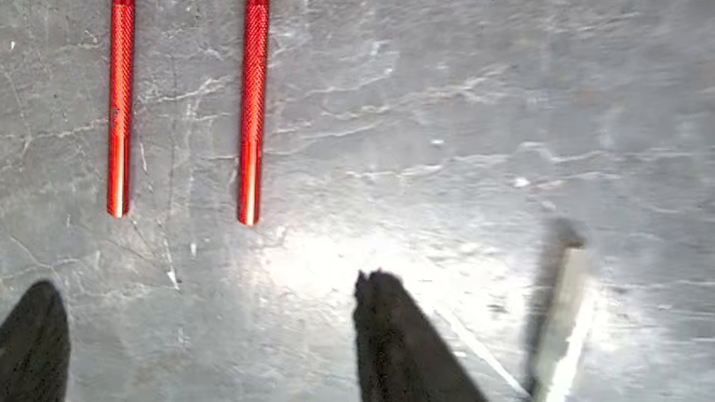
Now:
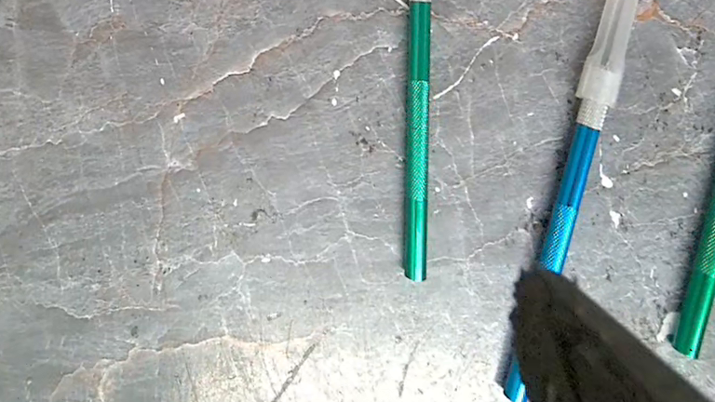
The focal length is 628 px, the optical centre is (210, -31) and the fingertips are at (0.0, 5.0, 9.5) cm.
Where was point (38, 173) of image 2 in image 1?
out of view
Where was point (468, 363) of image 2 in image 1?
out of view
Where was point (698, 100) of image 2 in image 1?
out of view
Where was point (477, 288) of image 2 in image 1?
out of view
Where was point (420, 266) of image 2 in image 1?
out of view
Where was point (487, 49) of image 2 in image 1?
out of view
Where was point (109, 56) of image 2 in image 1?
[174, 385]
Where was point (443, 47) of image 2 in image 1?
out of view
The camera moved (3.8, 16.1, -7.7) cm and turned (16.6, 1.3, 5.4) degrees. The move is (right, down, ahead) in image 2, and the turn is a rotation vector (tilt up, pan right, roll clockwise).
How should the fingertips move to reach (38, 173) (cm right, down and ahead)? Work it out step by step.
Match in image 1: out of view, so can't triangulate
Estimated depth ≈ 24.4 cm
Right of the camera ≈ -6.7 cm
Down from the camera ≈ 7.4 cm
Offset = (right, down, depth) − fingertips = (-6.7, 7.4, 24.4) − (0.0, 5.0, 9.5) = (-6.7, 2.4, 14.9) cm
Would the fingertips close on that exact spot? no
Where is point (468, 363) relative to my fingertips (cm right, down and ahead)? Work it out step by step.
Match in image 1: out of view, so can't triangulate
Estimated depth ≈ 22.6 cm
Right of the camera ≈ 9.3 cm
Down from the camera ≈ 13.3 cm
Offset = (right, down, depth) − fingertips = (9.3, 13.3, 22.6) − (0.0, 5.0, 9.5) = (9.3, 8.3, 13.1) cm
Would the fingertips close on that exact spot? no
